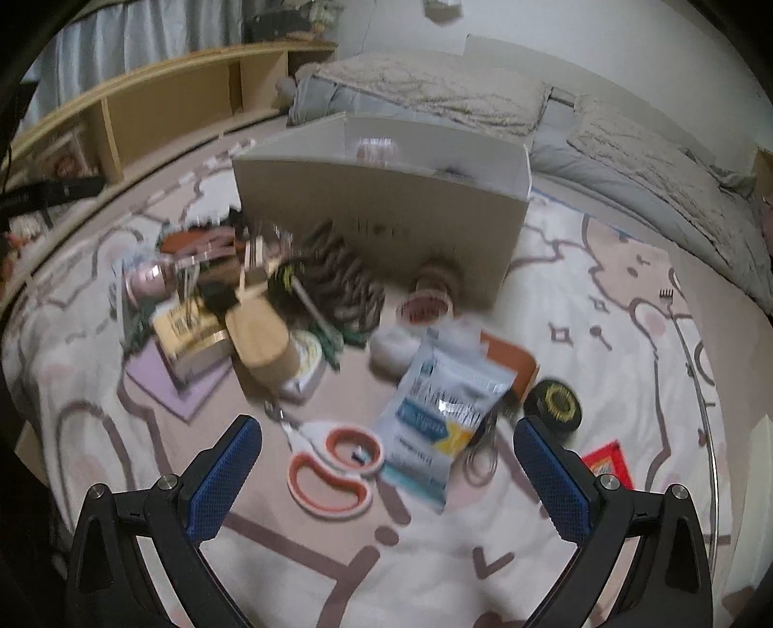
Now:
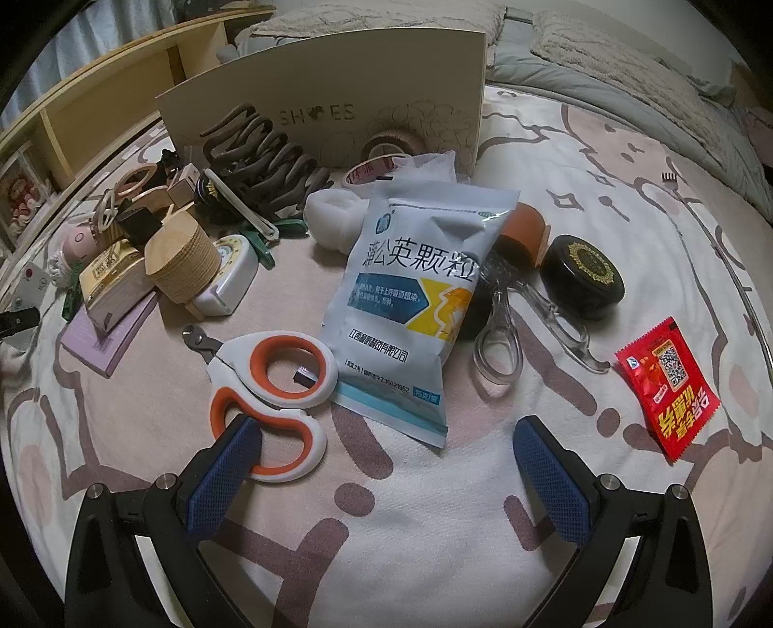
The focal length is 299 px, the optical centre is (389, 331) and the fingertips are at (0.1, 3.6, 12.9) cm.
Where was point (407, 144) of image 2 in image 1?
[449, 283]
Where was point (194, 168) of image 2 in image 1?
[265, 249]
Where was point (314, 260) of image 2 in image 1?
[369, 371]
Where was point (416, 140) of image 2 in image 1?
[456, 277]
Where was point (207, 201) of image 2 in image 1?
[279, 288]
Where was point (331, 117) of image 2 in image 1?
[391, 237]
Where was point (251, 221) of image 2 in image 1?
[321, 326]
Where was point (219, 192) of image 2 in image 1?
[295, 292]
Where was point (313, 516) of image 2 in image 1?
[359, 544]
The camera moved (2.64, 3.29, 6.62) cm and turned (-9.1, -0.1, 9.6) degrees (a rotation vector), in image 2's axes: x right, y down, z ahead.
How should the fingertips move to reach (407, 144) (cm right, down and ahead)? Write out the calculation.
In image 1: (449, 283)
Lens distortion: too large to triangulate
Estimated depth ≈ 16.1 cm
Right of the camera ≈ 1.1 cm
Down from the camera ≈ -11.8 cm
Offset = (right, down, depth) − fingertips = (1.1, -11.8, 16.1) − (0.1, 3.6, 12.9) = (1.0, -15.4, 3.2) cm
Is that point where the fingertips would close? no
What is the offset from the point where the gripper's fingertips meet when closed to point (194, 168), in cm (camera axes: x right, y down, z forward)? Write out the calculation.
In image 1: (265, 249)
Lens distortion: too large to triangulate
Estimated depth ≈ 16.8 cm
Right of the camera ≈ -15.0 cm
Down from the camera ≈ -12.6 cm
Offset = (right, down, depth) − fingertips = (-15.0, -12.6, 16.8) − (0.1, 3.6, 12.9) = (-15.1, -16.2, 3.9) cm
Is that point where the fingertips would close? no
